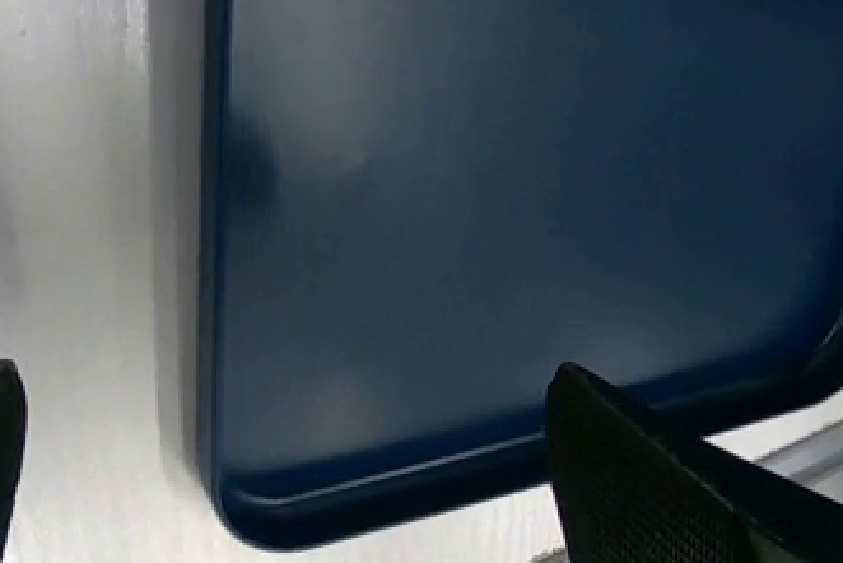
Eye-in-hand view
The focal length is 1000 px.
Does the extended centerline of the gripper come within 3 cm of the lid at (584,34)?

no

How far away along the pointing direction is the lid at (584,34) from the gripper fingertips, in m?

0.08

